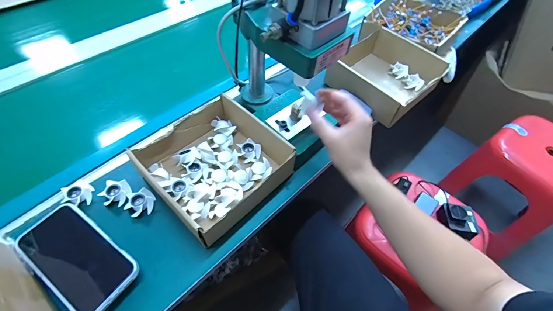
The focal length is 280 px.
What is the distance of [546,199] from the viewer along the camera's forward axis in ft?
2.852

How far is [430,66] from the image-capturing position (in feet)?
2.085

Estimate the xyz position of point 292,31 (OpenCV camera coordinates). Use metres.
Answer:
(0.019, -0.156, 0.353)

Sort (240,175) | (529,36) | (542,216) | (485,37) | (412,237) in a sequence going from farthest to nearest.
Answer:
(485,37), (529,36), (542,216), (240,175), (412,237)

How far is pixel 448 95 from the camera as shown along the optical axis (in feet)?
4.588

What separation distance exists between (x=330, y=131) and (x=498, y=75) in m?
1.270

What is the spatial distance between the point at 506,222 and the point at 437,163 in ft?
1.246

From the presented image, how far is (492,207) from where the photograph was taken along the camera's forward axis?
1286 millimetres

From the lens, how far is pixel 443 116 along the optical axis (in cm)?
146.3

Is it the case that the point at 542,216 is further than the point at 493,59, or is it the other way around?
the point at 493,59

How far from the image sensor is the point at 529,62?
116.1 cm

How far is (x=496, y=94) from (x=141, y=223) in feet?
4.928

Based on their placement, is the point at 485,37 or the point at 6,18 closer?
the point at 6,18

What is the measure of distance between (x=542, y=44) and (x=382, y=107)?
1.058m

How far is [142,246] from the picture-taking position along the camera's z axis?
420 mm

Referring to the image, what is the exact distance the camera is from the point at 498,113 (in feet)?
4.206

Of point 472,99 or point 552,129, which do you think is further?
point 472,99

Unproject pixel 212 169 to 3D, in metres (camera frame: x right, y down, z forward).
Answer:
(-0.110, 0.025, 0.478)

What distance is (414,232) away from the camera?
1.309 ft

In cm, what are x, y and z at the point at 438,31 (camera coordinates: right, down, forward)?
(40.9, -31.3, 70.6)

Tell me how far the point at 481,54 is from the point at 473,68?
73 millimetres

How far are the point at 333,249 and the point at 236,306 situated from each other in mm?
579

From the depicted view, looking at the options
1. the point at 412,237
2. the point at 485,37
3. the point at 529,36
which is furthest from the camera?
the point at 485,37
